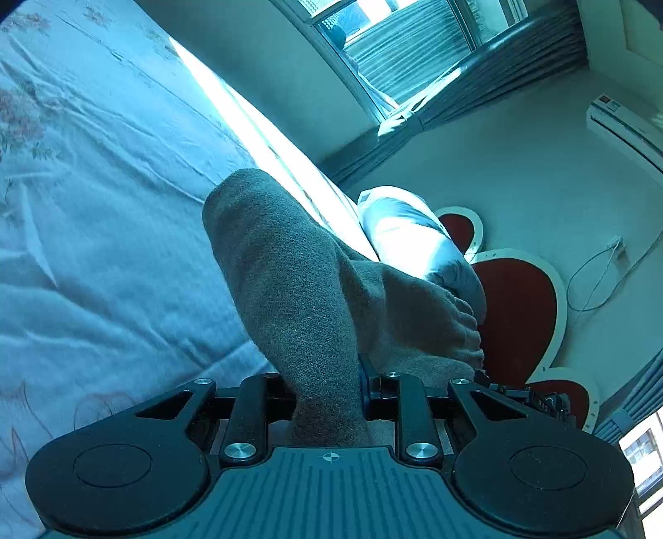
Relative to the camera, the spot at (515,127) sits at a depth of 1.59 meters.
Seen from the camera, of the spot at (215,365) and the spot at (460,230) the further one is the spot at (460,230).
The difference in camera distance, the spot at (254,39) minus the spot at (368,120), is -0.57 meters.
